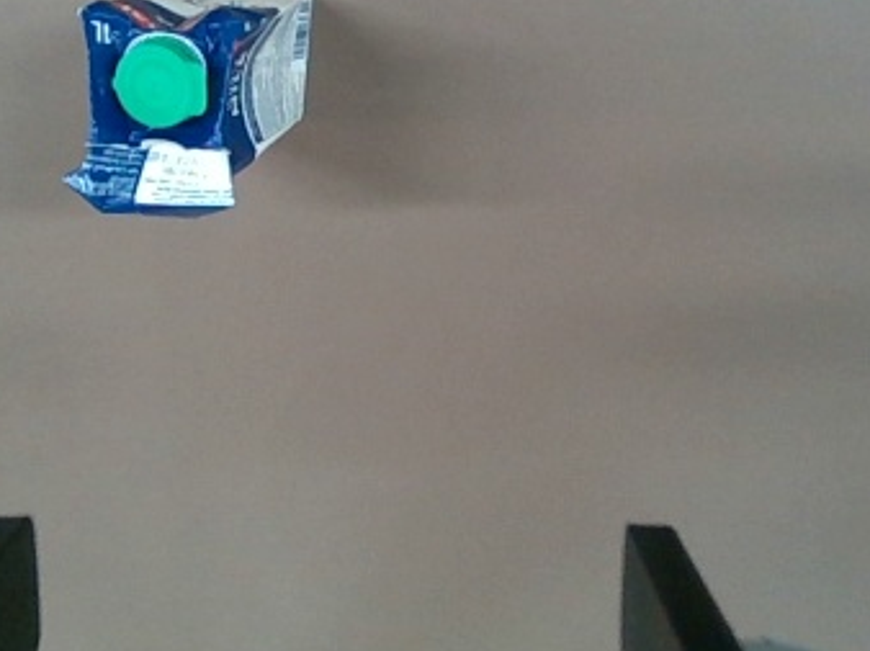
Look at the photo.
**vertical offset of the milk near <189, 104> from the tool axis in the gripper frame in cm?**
Should be 6.6 cm up.

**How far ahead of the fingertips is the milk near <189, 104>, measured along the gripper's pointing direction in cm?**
The milk near <189, 104>: 20.2 cm.

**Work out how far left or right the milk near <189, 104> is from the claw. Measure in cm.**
It's 6.4 cm to the left.

